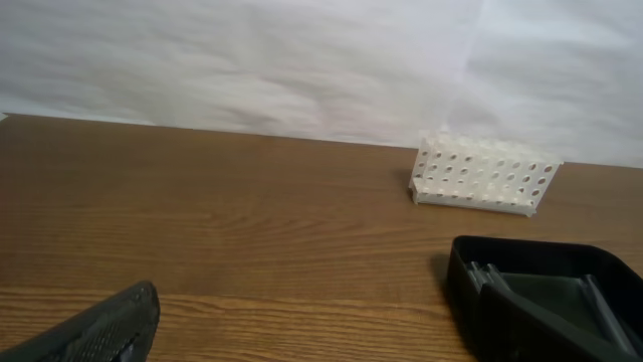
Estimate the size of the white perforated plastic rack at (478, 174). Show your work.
Physical size ≈ 18.6 cm
Edges: (415, 166), (548, 184)
Size in pixels = sqrt((548 - 415)^2 + (184 - 166)^2) = 134 px
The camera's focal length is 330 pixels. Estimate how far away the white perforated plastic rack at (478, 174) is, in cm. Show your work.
Depth = focal length * physical size / size in pixels = 330 * 18.6 / 134 = 45.8 cm
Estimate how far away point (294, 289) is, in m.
0.32
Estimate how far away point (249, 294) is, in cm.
30.6
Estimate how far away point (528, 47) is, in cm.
56.0
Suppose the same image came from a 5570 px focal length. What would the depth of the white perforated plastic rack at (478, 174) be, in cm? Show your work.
Depth = focal length * physical size / size in pixels = 5570 * 18.6 / 134 = 773.1 cm
